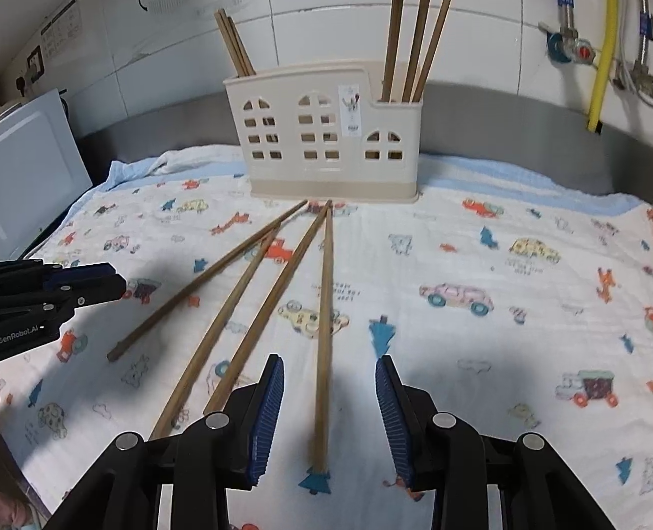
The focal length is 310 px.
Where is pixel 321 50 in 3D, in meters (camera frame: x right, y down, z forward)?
(-0.007, -0.293, 0.346)

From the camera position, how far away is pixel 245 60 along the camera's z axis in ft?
0.940

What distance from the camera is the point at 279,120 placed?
0.917 feet

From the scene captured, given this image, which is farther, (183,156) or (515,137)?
(183,156)

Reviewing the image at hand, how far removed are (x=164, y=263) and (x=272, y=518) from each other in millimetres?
246

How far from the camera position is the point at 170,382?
180 mm

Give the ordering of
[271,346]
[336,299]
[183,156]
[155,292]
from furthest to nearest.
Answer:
[183,156] > [155,292] > [336,299] > [271,346]

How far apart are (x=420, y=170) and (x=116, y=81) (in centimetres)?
57.2

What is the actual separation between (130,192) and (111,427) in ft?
1.354

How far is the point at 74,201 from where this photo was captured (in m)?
0.461

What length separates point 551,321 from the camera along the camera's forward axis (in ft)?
0.606

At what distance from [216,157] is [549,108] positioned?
0.484m

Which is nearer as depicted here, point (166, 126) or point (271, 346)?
point (271, 346)

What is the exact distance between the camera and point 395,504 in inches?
4.57

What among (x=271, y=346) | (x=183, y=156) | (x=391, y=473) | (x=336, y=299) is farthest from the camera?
(x=183, y=156)

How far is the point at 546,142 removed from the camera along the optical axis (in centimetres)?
31.8

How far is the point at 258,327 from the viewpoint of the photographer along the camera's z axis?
207mm

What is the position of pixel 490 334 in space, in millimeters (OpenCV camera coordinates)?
(112, 46, 185)

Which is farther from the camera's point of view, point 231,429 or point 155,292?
point 155,292

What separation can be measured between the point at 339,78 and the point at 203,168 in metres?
0.284

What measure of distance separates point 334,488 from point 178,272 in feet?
0.739

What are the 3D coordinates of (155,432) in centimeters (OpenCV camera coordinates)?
(-10.6, 10.1, 14.8)

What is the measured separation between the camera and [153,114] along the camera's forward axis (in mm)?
425
